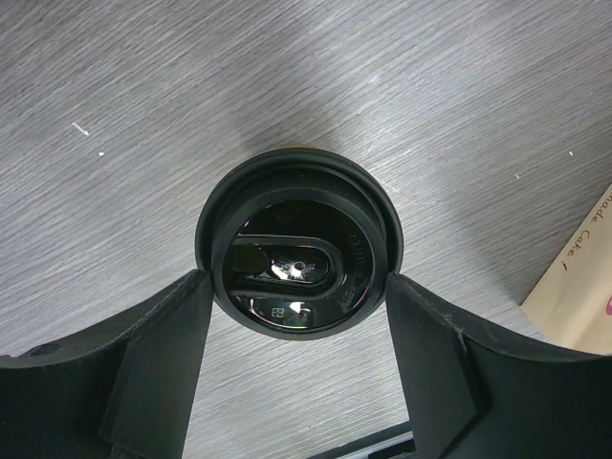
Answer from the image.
### Estimate how far from the lens point <273, 175> is.
A. 90 mm B. 144 mm
B.

### Estimate how far from the lens point <390, 100> is.
A. 222 mm B. 356 mm
A.

### Estimate how far from the lens point <312, 120> is.
A. 324 mm B. 226 mm
B.

### Estimate how far from the lens point <159, 99> is.
A. 361 mm B. 134 mm C. 220 mm D. 82 mm
C.

### Estimate how far from the lens point <496, 128> is.
A. 108 mm B. 229 mm C. 1040 mm D. 488 mm
B.

